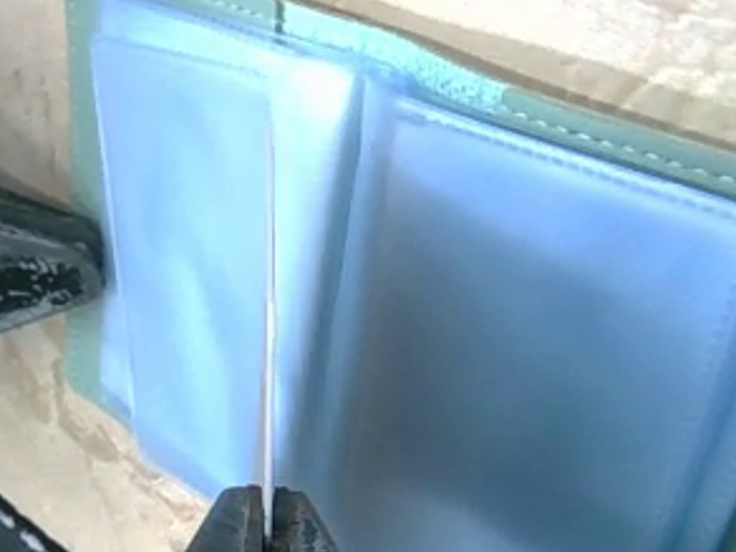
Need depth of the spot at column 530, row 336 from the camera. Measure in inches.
~5.9in
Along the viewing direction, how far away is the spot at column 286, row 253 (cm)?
~17.7cm
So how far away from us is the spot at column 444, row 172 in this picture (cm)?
~15.4cm
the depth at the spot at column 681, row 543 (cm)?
~14.3cm
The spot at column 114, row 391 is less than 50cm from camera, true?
Yes
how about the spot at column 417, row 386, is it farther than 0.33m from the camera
No
